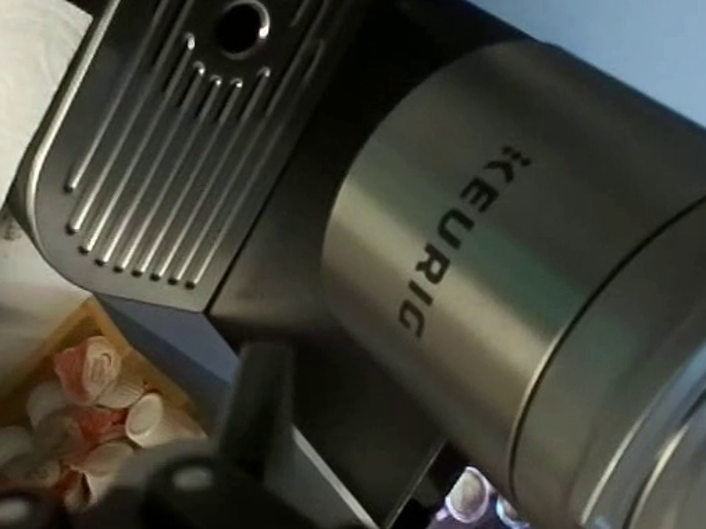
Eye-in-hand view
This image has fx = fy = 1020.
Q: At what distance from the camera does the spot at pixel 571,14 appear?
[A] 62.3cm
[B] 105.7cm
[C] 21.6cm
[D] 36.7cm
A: A
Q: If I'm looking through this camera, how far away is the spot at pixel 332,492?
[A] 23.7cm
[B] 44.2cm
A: B
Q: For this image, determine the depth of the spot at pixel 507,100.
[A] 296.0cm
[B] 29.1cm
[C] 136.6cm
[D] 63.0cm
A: B
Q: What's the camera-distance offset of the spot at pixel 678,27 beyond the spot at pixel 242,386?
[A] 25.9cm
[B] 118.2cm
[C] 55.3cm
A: C
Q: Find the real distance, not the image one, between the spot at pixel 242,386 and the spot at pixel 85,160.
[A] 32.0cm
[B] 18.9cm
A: A
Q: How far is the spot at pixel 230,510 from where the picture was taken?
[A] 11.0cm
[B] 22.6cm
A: A
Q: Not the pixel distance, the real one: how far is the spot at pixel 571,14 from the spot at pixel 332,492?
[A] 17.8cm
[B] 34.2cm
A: B
